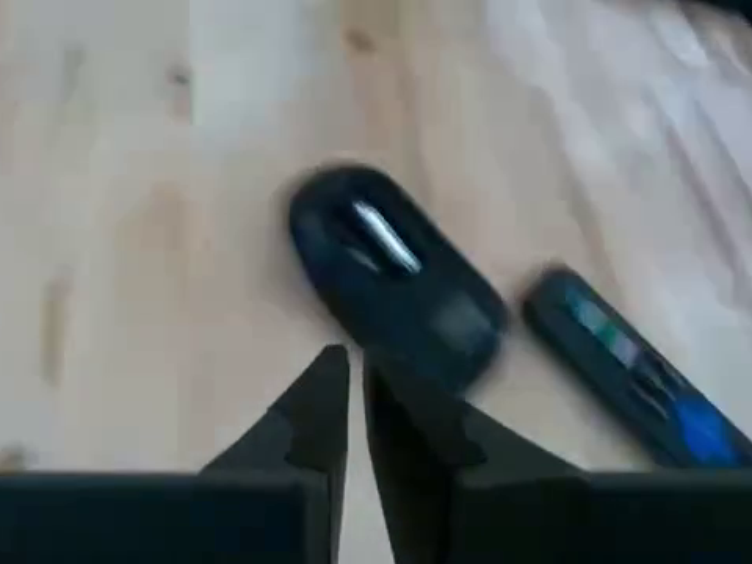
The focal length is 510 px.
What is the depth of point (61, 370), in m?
0.18
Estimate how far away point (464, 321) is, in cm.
21.2
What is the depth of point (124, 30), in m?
0.26
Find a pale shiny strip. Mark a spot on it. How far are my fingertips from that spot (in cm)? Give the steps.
Where the fingertips would meet: at (361, 369), depth ≈ 10.9 cm
Pale shiny strip: at (379, 237), depth ≈ 21.1 cm
Forward = object depth - fingertip depth = 21.1 - 10.9 = 10.2 cm
Right of the fingertips ≈ 1.8 cm
Down from the fingertips ≈ -3.7 cm
Total distance = √(forward² + right² + down²) = √(10.2² + 1.8² + (-3.7)²) = 11.0 cm
